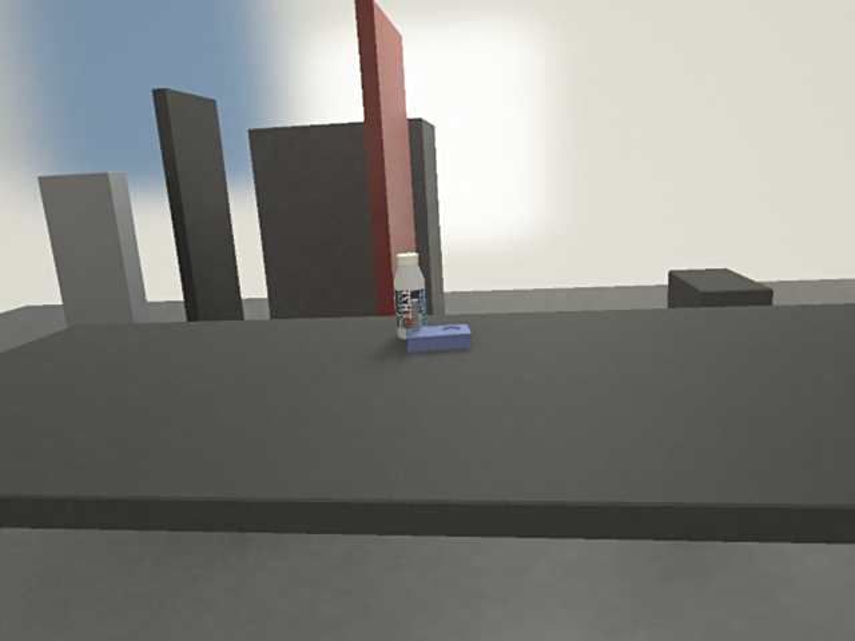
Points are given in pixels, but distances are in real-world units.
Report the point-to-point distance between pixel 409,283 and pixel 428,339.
9.5 cm

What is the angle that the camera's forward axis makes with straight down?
77°

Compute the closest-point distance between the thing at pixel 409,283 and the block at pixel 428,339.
1.5 cm

